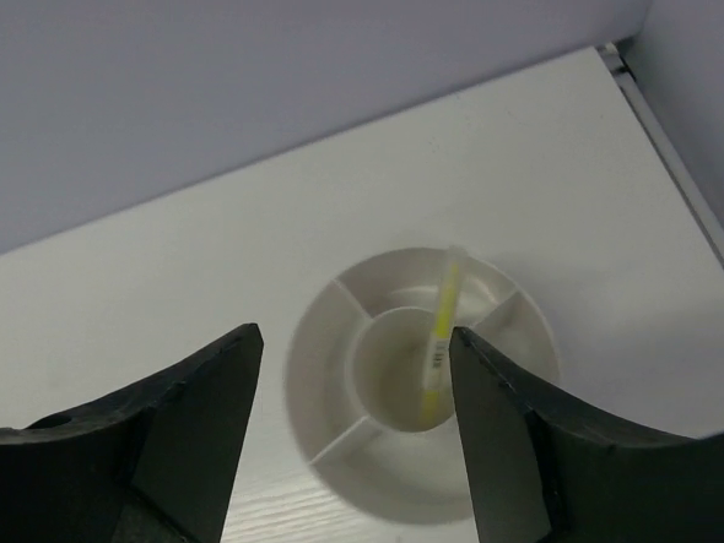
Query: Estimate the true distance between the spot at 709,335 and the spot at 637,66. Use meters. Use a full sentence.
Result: The spot at 637,66 lies at a distance from the spot at 709,335 of about 0.243 m.
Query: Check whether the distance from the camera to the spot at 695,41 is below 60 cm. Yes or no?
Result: yes
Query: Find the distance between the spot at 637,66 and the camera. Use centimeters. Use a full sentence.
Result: Seen from the camera, the spot at 637,66 lies at a depth of 41.3 cm.
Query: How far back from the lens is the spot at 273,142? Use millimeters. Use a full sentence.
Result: Measured from the camera, the spot at 273,142 is 426 mm away.
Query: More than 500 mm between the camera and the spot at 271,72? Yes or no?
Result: no
